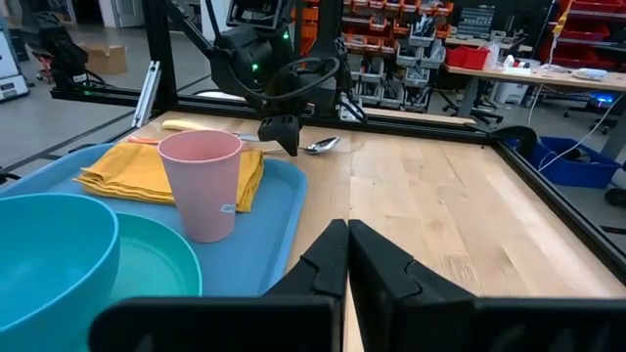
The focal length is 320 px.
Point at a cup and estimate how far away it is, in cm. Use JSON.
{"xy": [201, 153], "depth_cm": 35.1}
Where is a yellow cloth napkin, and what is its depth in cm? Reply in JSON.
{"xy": [127, 176], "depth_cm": 44.1}
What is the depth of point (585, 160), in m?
2.41
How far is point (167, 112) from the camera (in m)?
0.72
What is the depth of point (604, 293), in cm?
33.2
